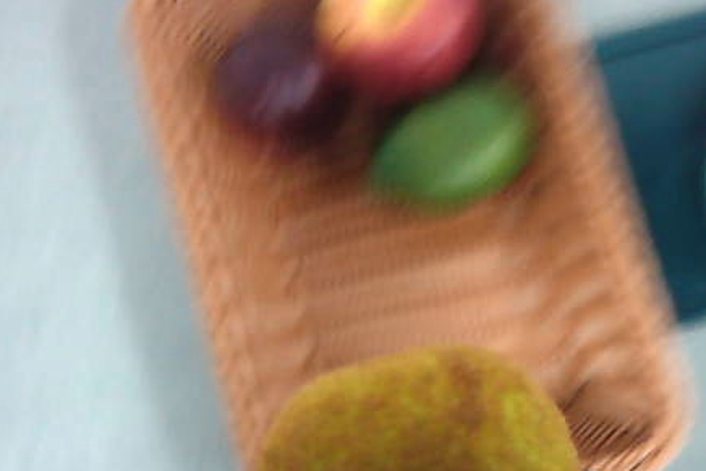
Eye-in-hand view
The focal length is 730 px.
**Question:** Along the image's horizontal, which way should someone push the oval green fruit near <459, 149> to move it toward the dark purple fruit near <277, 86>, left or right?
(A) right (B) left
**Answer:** B

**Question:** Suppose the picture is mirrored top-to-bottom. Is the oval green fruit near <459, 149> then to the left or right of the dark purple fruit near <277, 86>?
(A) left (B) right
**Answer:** B

